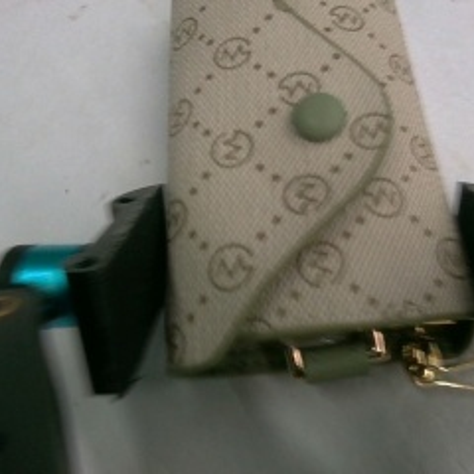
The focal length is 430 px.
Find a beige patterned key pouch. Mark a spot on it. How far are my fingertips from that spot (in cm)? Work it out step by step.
Where the fingertips would meet: at (309, 261), depth ≈ 11.2 cm
Beige patterned key pouch: at (315, 251), depth ≈ 7.7 cm
Ahead = object depth − fingertip depth = 7.7 − 11.2 = -3.5 cm
Right of the fingertips ≈ -0.2 cm
Down from the fingertips ≈ -0.4 cm
Straight-line distance = √(ahead² + right² + down²) = √((-3.5)² + (-0.2)² + (-0.4)²) = 3.5 cm
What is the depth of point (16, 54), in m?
0.126
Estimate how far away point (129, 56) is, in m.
0.125
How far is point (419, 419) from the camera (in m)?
0.088
